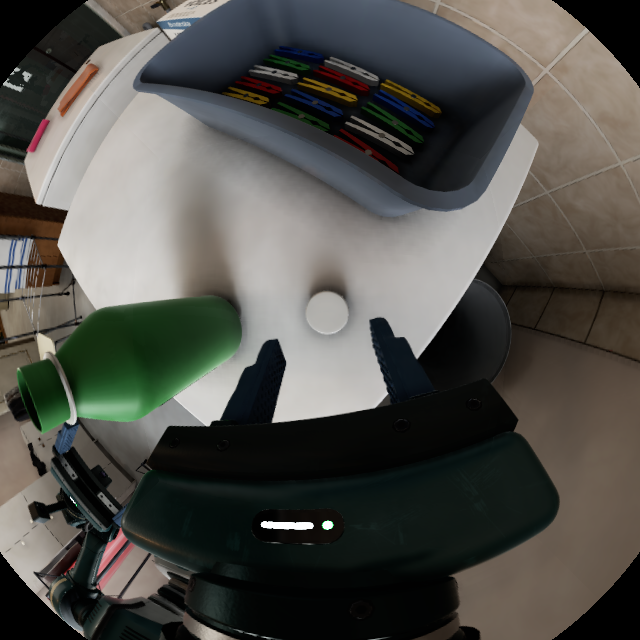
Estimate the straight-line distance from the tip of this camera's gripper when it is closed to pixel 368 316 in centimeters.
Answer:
7.3

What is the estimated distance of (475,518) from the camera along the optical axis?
0.084 ft

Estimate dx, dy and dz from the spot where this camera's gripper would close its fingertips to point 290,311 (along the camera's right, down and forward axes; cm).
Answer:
(-3.1, -2.2, 6.4)

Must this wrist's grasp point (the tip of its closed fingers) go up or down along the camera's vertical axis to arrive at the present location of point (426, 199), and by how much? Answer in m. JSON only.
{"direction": "up", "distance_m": 0.069}

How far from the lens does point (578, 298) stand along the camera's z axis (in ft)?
1.50

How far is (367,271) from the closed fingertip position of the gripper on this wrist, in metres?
0.09

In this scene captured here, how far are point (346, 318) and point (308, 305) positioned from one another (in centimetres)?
3.3

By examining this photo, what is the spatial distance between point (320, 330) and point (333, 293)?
0.03 meters

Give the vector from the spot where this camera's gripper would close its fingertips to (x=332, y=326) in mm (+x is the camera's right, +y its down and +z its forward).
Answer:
(6, -9, 44)

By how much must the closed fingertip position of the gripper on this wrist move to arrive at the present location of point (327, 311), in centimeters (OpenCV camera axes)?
(0.2, -2.1, 4.3)

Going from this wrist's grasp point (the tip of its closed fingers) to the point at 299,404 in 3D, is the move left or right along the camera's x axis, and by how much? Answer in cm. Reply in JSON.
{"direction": "left", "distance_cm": 2.4}

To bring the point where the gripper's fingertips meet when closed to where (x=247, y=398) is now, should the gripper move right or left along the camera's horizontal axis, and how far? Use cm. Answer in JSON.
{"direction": "left", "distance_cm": 3.6}

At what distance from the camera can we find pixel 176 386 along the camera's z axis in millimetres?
122

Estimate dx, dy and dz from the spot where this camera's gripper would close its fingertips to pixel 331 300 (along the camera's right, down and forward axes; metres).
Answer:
(0.006, -0.030, 0.042)

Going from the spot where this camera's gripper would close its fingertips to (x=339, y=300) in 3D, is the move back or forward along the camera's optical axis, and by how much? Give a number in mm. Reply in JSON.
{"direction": "forward", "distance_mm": 41}

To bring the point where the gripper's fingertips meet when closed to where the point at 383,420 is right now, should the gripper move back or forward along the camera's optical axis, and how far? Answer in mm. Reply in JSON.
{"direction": "back", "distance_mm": 95}

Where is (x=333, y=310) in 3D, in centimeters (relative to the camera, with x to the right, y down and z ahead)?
(1.1, -0.8, 19.5)

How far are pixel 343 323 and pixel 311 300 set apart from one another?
3.2 centimetres

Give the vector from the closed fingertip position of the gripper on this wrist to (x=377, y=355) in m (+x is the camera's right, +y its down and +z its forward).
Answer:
(0.028, 0.005, -0.023)

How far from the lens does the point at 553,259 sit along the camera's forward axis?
1.661 ft
